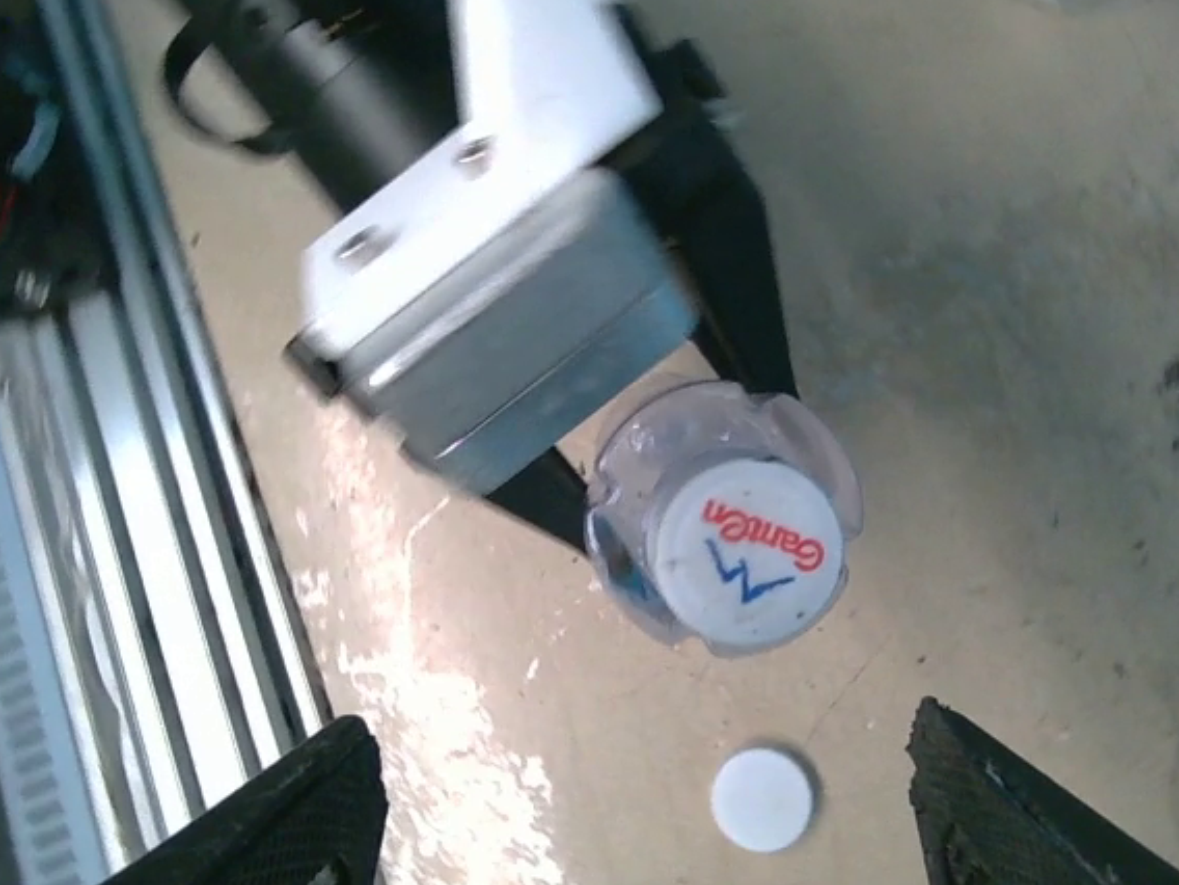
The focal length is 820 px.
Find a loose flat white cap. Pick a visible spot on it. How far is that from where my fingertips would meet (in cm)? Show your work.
Where the fingertips would meet: at (645, 754), depth ≈ 9.6 cm
Loose flat white cap: at (766, 798), depth ≈ 31.9 cm
Ahead = object depth - fingertip depth = 31.9 - 9.6 = 22.3 cm
Right of the fingertips ≈ 5.1 cm
Down from the fingertips ≈ 9.4 cm
Straight-line distance = √(ahead² + right² + down²) = √(22.3² + 5.1² + 9.4²) = 24.7 cm
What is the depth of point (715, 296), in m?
0.164
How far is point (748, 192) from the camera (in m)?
0.159
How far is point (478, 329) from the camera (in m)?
0.097
